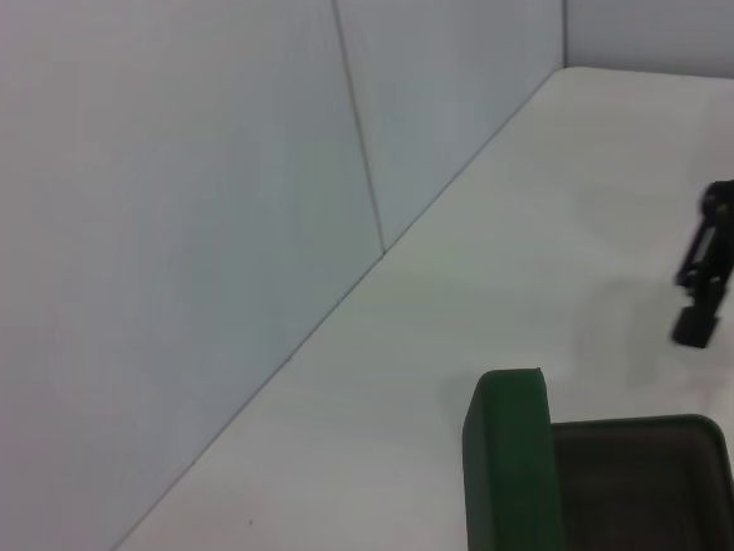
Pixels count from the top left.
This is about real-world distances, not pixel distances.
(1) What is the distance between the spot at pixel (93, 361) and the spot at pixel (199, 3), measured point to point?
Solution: My estimate is 20.4 centimeters.
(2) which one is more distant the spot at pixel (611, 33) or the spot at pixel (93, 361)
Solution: That's the spot at pixel (611, 33).
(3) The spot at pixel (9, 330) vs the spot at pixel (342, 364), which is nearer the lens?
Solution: The spot at pixel (9, 330) is closest.
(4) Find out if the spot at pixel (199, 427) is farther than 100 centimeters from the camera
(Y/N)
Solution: N.
